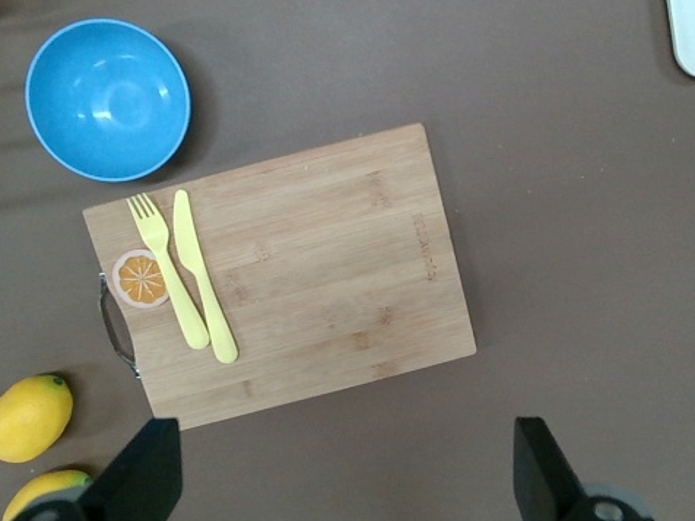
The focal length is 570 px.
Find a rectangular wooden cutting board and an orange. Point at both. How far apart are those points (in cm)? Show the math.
Rectangular wooden cutting board: at (326, 242), depth ≈ 54.6 cm
Orange: at (137, 279), depth ≈ 53.7 cm
Gap in the image plane ≈ 18.2 cm
Depth gap = 54.6 − 53.7 = 0.9 cm
Straight-line distance = √(gap in the image plane² + depth gap²) = √(18.2² + 0.9²) = 18.2 cm
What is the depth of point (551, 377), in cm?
59.6
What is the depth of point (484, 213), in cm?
56.5
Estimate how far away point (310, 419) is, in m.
0.587
